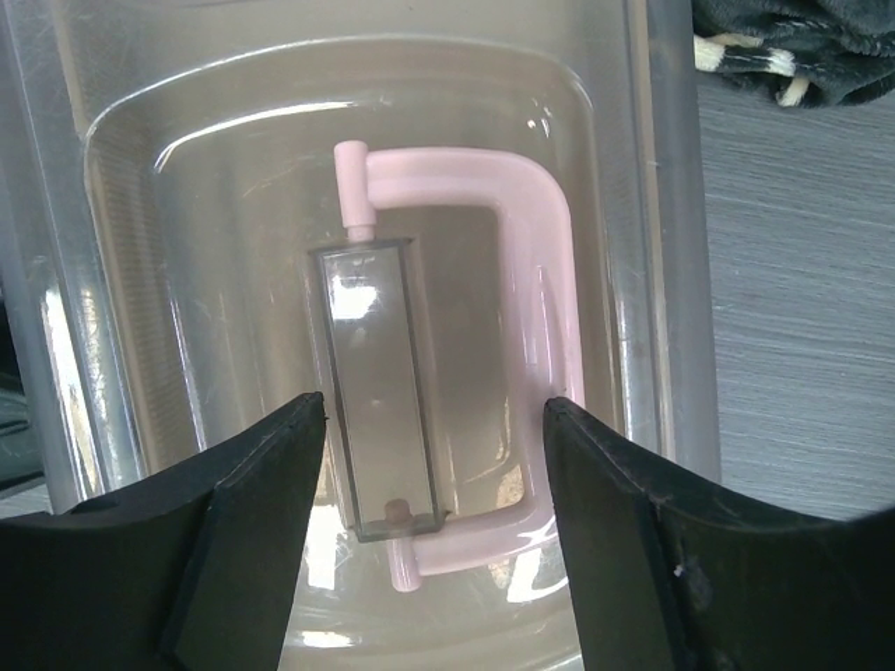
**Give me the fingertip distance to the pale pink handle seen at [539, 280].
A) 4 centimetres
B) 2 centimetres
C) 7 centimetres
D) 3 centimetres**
A)

